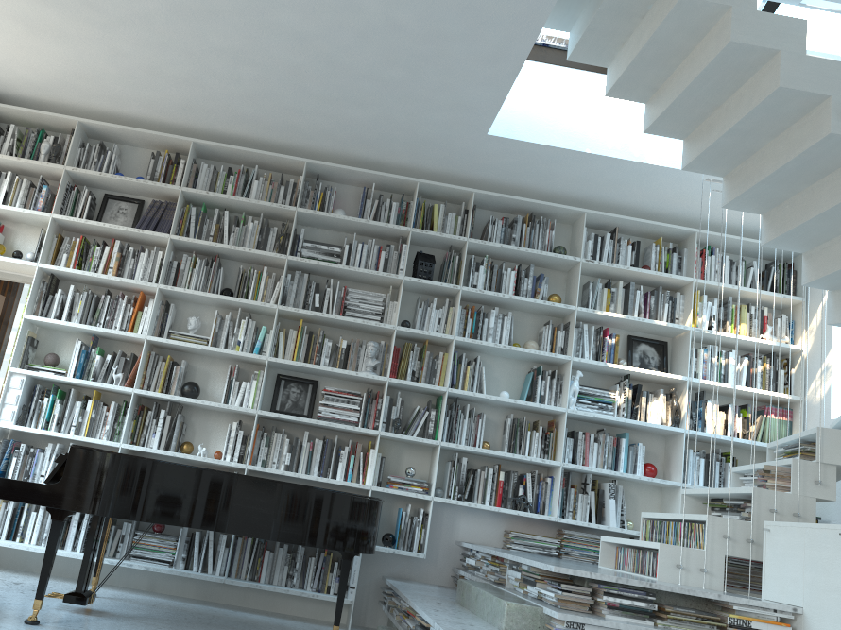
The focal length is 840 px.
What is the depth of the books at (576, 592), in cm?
380.7
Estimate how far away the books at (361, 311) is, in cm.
608.5
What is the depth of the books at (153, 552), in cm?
557.2
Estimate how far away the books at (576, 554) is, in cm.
576.0
